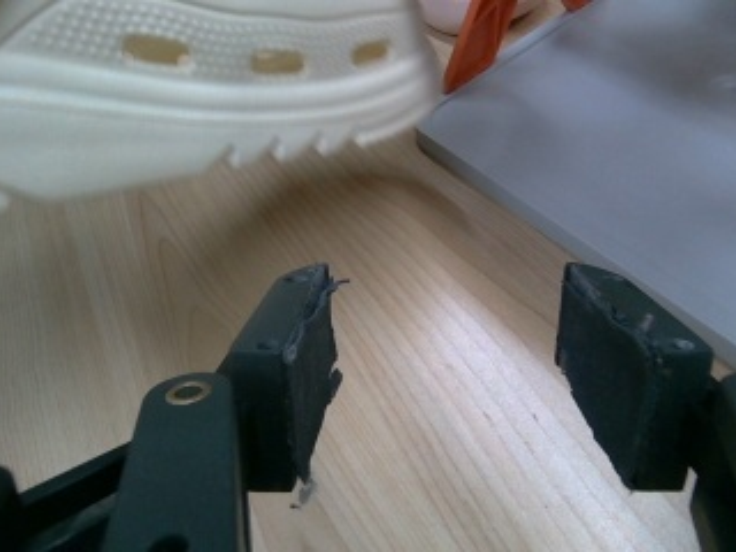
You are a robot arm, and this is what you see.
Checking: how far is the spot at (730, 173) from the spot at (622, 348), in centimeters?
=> 19.4 cm
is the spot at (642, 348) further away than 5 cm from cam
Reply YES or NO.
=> YES
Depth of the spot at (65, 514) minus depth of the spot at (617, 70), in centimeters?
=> -20.6 cm
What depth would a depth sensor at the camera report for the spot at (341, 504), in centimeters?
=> 18.3 cm
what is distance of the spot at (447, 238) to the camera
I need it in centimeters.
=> 24.2 cm
